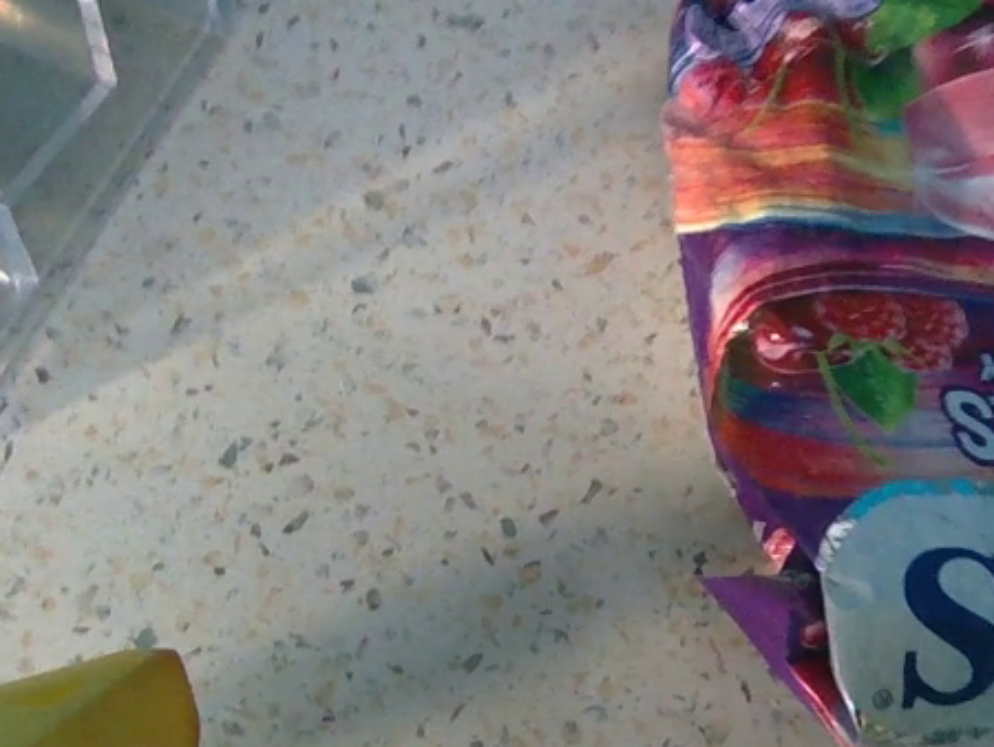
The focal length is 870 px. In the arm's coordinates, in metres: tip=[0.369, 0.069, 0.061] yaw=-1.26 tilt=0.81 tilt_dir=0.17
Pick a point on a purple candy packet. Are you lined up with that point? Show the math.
Purple candy packet: at (981, 343)
Spot straight below the gripper: (576, 692)
Gap right in the picture ≈ 0.056 m
Gap up in the picture ≈ 0.048 m
Picture right, in the arm's axes = (cos(yaw), sin(yaw)) = (cos(-1.26), sin(-1.26)) = (0.306, -0.952)
Picture up, in the arm's axes = (-sin(yaw), cos(yaw)) = (0.952, 0.306)
Move = gap right · picture right + gap up · picture up = 0.056 · (0.306, -0.952) + 0.048 · (0.952, 0.306) = (0.063, -0.039) m
Goal = tip + move = (0.369, 0.069) + (0.063, -0.039) = (0.432, 0.030) m
Length of the move = √(0.063² + (-0.039)²) = 0.074 m
Lined up (within 0.02 m)? 0.074 ≥ 0.02, so no
